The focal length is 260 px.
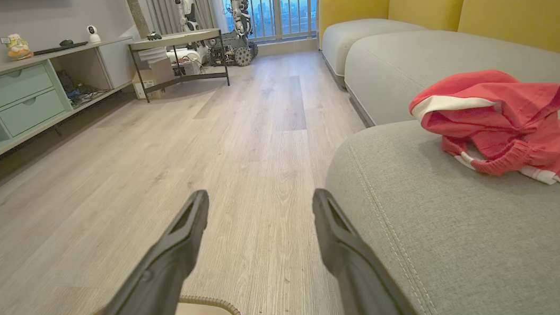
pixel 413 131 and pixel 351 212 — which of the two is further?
pixel 413 131

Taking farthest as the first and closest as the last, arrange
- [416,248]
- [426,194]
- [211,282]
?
[211,282] > [426,194] > [416,248]

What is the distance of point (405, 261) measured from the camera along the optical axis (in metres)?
0.284

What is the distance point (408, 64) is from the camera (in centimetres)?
94.0

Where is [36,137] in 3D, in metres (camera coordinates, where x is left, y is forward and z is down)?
(1.756, 1.757, -0.143)

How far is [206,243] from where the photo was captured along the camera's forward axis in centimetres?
78.1

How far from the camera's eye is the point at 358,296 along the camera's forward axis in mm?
71

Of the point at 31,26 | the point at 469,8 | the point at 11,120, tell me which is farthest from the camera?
the point at 31,26

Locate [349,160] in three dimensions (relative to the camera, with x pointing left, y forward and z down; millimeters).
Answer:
(-123, 485, 7)

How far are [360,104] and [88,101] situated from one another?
182.7 cm

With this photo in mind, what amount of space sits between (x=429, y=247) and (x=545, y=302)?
91mm

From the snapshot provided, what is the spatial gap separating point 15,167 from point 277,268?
1.679 meters

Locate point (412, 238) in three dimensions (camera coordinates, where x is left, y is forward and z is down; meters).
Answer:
(-0.143, 0.302, 0.088)

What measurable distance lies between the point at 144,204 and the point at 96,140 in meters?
0.958

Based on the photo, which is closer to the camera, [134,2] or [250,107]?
[250,107]

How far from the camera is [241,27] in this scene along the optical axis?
3167mm

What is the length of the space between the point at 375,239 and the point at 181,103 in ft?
6.838

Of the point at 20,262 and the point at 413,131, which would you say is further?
the point at 20,262

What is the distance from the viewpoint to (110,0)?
8.294ft

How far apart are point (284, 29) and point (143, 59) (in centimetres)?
233.6

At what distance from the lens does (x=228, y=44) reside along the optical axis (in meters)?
3.350

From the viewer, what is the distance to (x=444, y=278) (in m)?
0.257

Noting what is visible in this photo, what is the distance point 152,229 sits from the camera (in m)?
0.849
